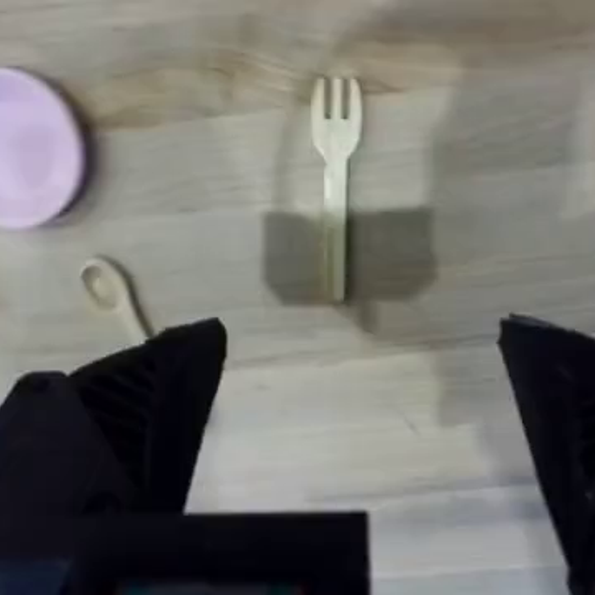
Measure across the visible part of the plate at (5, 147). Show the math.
True size ≈ 8.0 cm
Edge pixels: (10, 68), (10, 228)
Size in pixels = 228 − 68 = 160 px
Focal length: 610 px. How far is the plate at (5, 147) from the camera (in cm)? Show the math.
Depth = focal length × true size ÷ size in pixels = 610 × 8.0 ÷ 160 = 30.5 cm
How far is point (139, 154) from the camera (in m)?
0.314
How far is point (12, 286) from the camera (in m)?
0.335
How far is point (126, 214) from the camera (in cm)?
32.1
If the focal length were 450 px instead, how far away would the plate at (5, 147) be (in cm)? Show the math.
Depth = focal length × true size ÷ size in pixels = 450 × 8.0 ÷ 160 = 22.5 cm
